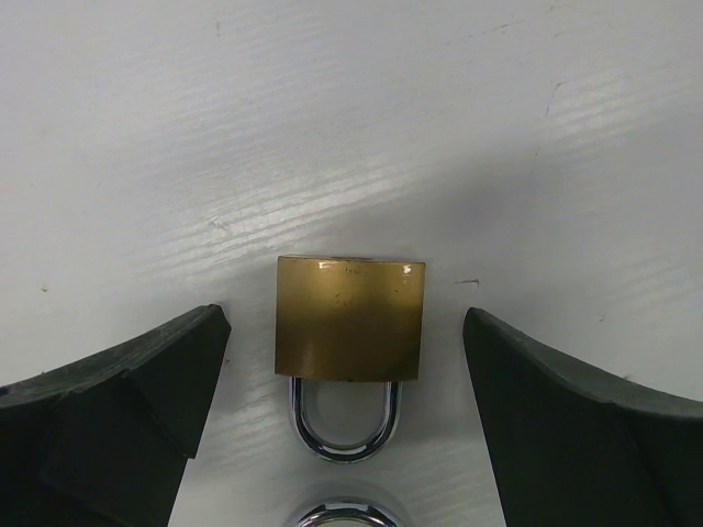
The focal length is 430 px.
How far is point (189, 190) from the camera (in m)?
0.15
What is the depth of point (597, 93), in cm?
14.7
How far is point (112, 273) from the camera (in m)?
0.15
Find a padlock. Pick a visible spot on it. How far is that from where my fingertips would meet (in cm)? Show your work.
Where the fingertips would meet: pixel (342, 314), depth ~ 15.0 cm
Padlock: pixel (347, 312), depth ~ 14.0 cm
Ahead = object depth - fingertip depth = 14.0 - 15.0 = -1.0 cm
Right of the fingertips ~ 0.2 cm
Down from the fingertips ~ -0.2 cm
Total distance = sqrt(ahead**2 + right**2 + down**2) = sqrt((-1.0)**2 + 0.2**2 + (-0.2)**2) = 1.0 cm
